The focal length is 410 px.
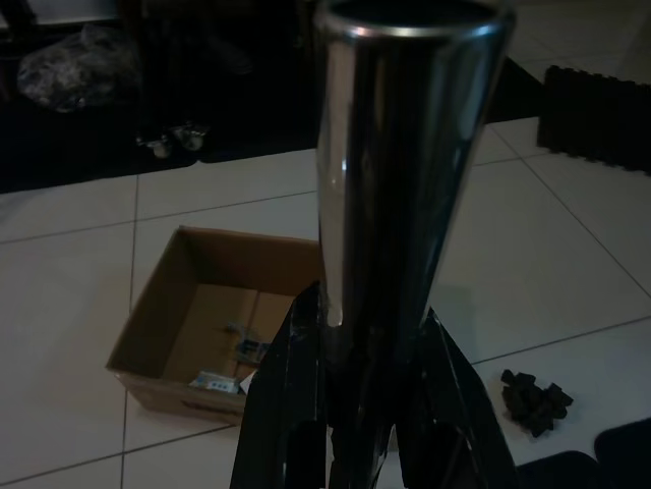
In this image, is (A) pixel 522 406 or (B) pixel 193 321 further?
(B) pixel 193 321

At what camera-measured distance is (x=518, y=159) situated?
1039mm

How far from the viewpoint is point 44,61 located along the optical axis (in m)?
1.092

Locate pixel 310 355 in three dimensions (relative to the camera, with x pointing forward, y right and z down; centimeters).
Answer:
(6.9, -0.3, 1.8)

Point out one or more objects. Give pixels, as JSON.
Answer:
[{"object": "chrome tube", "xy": [401, 162]}]

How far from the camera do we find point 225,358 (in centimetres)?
67.6

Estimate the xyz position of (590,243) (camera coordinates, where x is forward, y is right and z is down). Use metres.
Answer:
(0.863, 0.574, -0.009)

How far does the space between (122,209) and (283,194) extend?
369 mm

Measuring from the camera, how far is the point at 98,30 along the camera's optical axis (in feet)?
3.673

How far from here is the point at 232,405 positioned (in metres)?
0.528

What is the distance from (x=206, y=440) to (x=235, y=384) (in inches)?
3.53

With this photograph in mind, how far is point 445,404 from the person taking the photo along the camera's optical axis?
2.46 inches

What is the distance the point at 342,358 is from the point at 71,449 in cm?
71.8

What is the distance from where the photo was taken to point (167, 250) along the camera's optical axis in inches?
24.99

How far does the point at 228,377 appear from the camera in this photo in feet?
2.110

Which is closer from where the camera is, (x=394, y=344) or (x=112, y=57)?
(x=394, y=344)

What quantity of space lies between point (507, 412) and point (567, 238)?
439 mm
